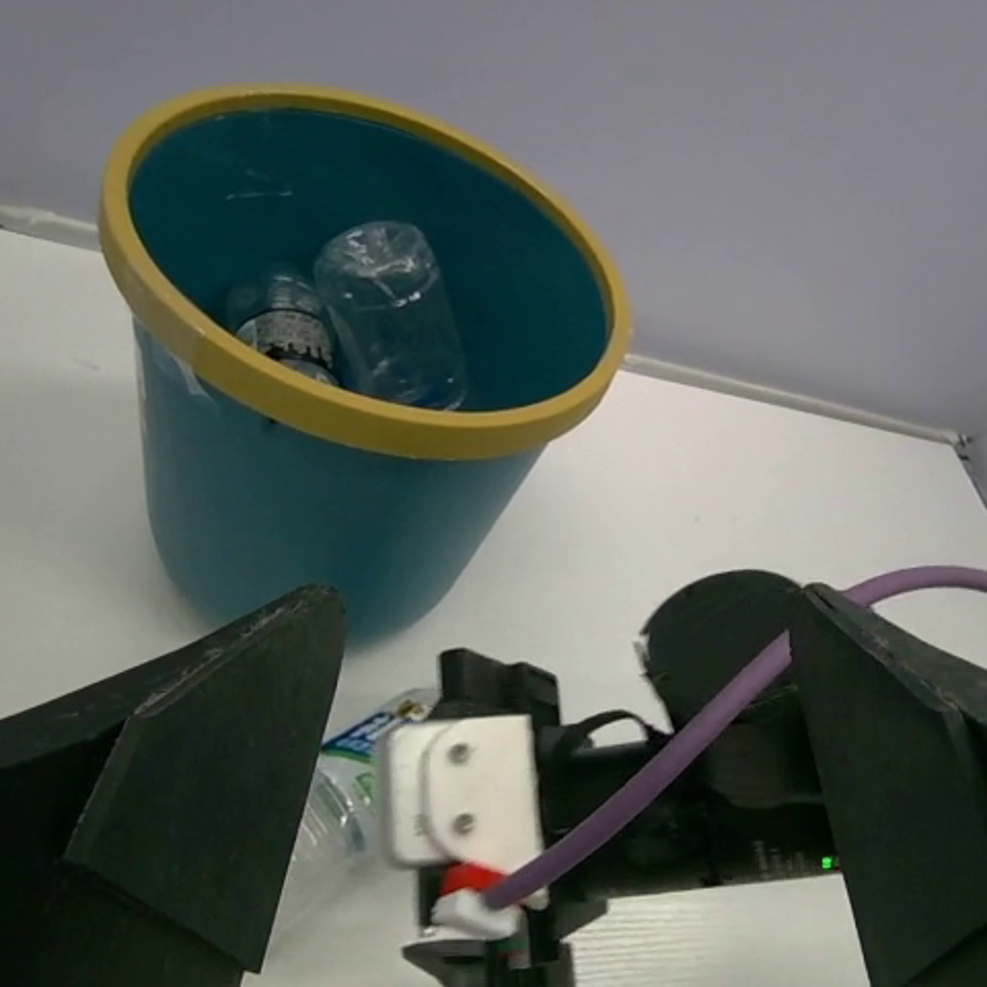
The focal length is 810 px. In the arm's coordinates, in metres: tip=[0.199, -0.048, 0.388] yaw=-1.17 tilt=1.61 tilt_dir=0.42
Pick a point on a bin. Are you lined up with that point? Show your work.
Bin: at (284, 515)
Where the gripper would land if lowered straight down: (414, 811)
Gap right in the image ≈ -0.065 m
Gap up in the image ≈ 0.160 m
Image right, in the arm's axes = (cos(yaw), sin(yaw)) = (cos(-1.17), sin(-1.17)) = (0.390, -0.921)
Image up, in the arm's axes = (-sin(yaw), cos(yaw)) = (0.921, 0.390)
Move = gap right × image right + gap up × image up = -0.065 × (0.390, -0.921) + 0.160 × (0.921, 0.390) = (0.122, 0.122) m
Goal = tip + move = (0.199, -0.048) + (0.122, 0.122) = (0.321, 0.074) m
Distance to move = √(0.122² + 0.122²) = 0.173 m
Lined up (within 0.02 m)? 0.173 ≥ 0.02, so no
